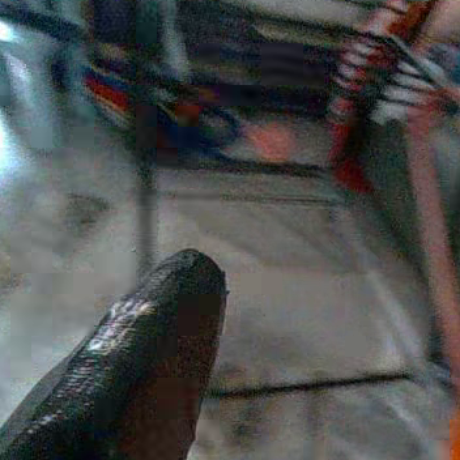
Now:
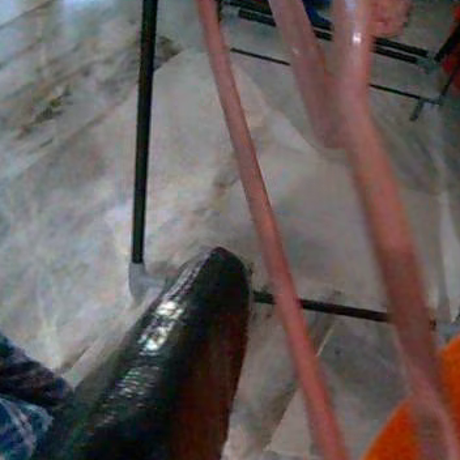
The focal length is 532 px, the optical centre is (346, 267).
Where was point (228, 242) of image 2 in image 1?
hidden
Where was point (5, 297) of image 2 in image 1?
hidden
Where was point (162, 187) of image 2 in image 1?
hidden
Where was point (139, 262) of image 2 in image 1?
hidden
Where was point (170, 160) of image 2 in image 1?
hidden
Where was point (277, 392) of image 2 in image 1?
out of view
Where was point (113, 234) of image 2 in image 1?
hidden
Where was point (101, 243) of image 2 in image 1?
hidden
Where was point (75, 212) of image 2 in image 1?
hidden
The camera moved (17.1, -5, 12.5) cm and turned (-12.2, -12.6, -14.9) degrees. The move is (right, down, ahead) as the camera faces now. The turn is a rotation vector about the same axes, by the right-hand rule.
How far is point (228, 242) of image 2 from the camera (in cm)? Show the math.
Match in image 1: hidden, so can't triangulate
Depth by eye ≈ 92.1 cm
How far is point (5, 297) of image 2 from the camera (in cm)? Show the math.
Match in image 1: hidden, so can't triangulate
Depth by eye ≈ 77.5 cm
